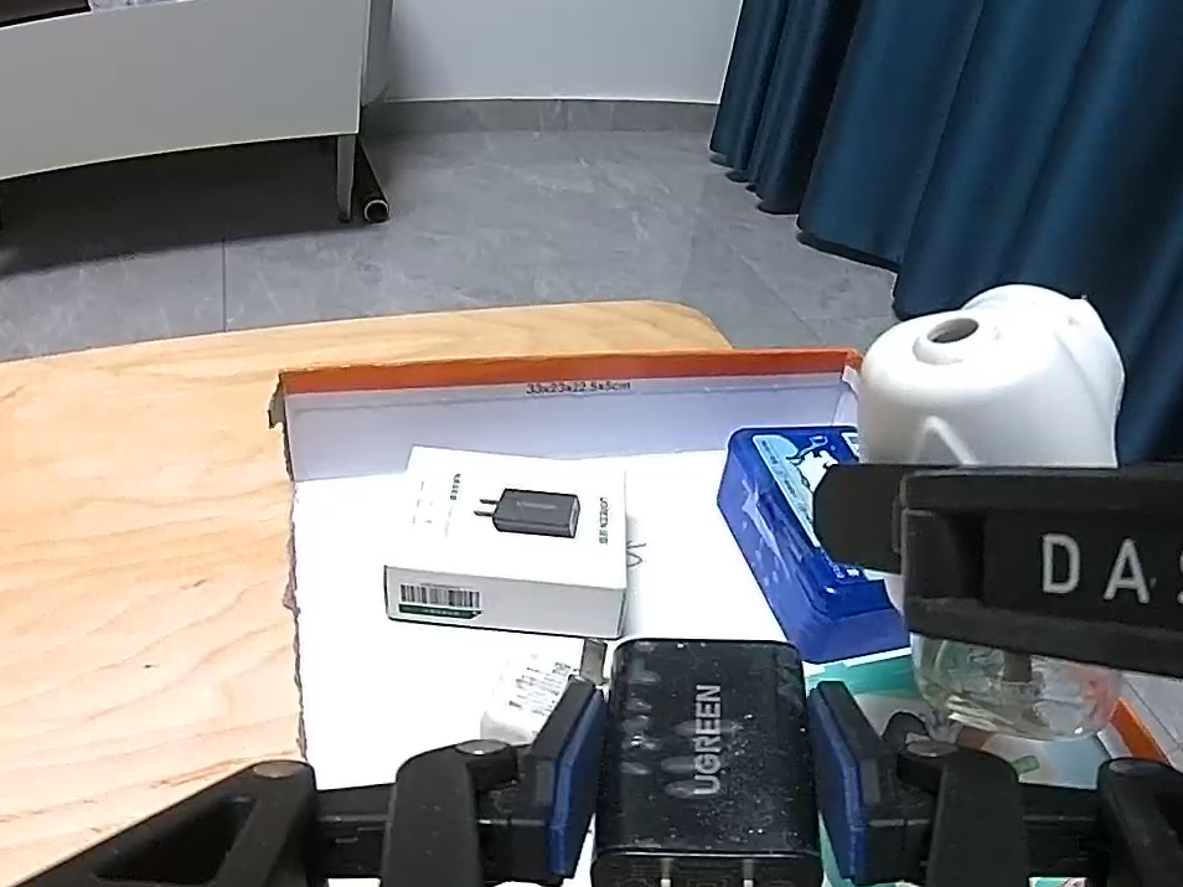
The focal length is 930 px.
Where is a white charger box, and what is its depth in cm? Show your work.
Position in the image: (500, 540)
Endpoints: (390, 532), (626, 552)
Span in pixels = sqrt((626 - 390)^2 + (552 - 532)^2) = 237 px
Physical span: about 7.4 cm
Distance from the camera = focal length * physical span / span in pixels = 930 * 7.4 / 237 = 29.0 cm
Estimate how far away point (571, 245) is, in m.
1.34
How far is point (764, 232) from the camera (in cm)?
151.6
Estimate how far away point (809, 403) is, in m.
0.37
